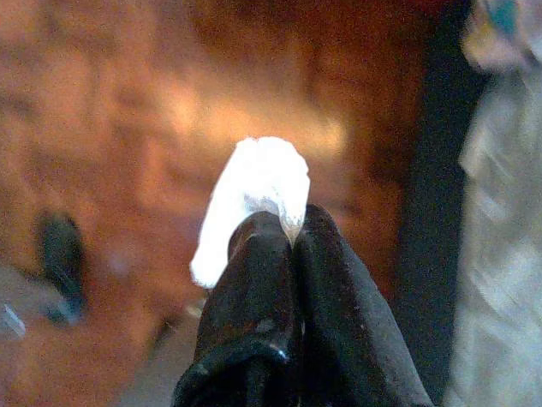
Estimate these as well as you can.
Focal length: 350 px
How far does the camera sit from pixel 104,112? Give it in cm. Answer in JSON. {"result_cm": 64.9}
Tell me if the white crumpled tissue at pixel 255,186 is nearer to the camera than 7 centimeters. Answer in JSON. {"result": false}
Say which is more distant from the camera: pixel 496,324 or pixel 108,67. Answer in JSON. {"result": "pixel 108,67"}
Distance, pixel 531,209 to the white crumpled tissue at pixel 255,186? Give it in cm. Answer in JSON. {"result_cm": 36.9}
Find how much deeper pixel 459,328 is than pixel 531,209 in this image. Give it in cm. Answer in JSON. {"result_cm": 7.6}
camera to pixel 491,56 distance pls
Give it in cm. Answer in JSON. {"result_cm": 34.8}
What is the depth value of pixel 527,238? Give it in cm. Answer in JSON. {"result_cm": 35.1}
